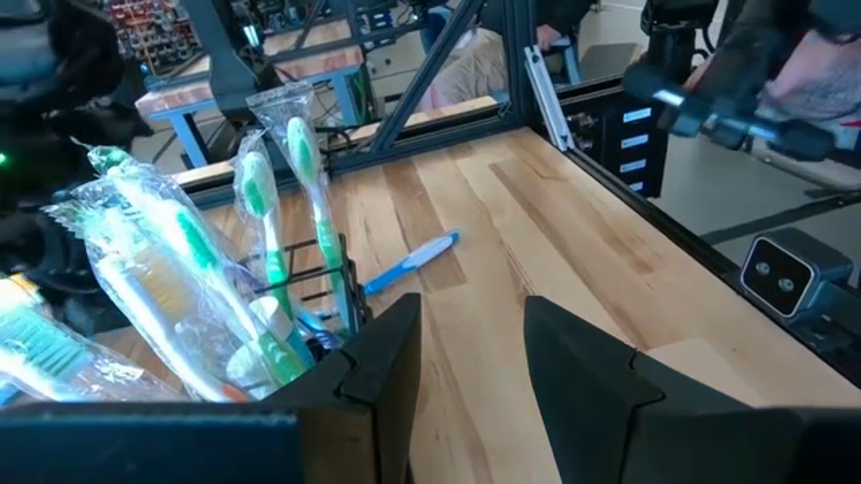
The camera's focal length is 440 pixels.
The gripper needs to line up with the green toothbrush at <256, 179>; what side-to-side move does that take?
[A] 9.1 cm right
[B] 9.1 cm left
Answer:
[B] 9.1 cm left
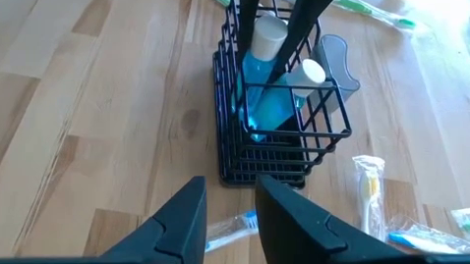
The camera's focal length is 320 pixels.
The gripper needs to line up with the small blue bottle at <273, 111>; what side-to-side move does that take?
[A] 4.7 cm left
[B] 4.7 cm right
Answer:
[B] 4.7 cm right
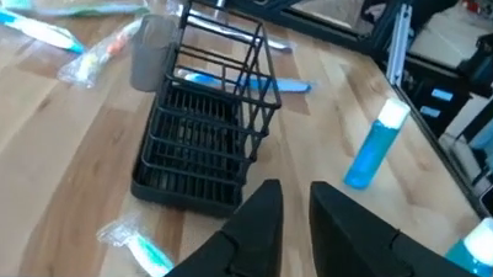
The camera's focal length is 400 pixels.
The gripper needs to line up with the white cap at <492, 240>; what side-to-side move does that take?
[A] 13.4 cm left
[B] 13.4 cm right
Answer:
[B] 13.4 cm right
